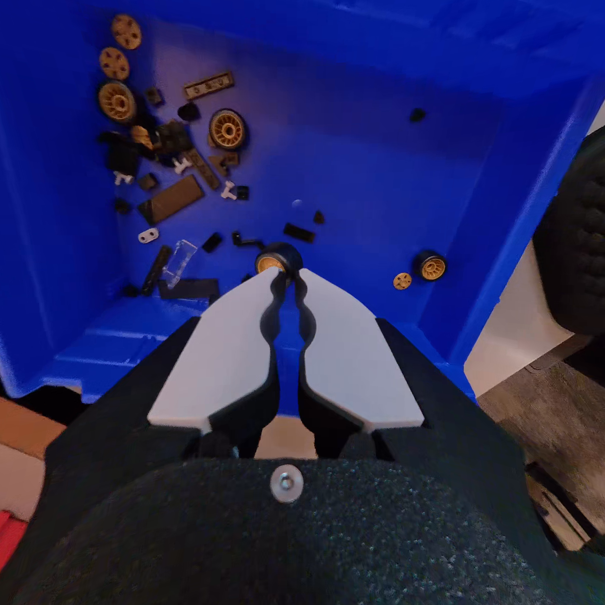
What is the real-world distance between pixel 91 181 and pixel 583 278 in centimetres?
37.5

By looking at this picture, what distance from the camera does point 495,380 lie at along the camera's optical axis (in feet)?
1.021

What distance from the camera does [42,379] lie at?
0.150 metres

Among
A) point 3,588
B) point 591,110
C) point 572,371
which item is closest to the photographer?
point 3,588

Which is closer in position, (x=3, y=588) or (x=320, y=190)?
(x=3, y=588)

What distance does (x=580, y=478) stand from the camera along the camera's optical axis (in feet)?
5.805

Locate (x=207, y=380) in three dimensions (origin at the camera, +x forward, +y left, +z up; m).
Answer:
(0.072, 0.025, -0.020)

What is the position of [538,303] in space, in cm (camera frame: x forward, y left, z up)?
(27.1, -21.9, 0.0)

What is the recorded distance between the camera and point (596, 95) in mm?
149

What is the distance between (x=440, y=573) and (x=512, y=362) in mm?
326

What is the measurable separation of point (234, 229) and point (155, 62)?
0.109 meters

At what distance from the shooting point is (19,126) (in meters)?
0.118

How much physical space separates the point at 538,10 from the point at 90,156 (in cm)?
23.2

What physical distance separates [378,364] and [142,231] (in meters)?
0.201

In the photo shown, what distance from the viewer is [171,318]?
0.209 meters

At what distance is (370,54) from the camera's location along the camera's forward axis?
160 millimetres

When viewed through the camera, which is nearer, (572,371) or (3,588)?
(3,588)

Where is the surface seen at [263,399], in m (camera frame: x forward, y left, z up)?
(0.071, 0.010, -0.024)

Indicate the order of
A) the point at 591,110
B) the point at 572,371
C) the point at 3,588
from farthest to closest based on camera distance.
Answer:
the point at 572,371
the point at 591,110
the point at 3,588

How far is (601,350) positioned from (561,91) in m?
0.361

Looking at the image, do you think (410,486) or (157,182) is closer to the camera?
(410,486)

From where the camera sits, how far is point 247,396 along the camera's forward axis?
0.068 m

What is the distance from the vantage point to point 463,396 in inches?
2.85
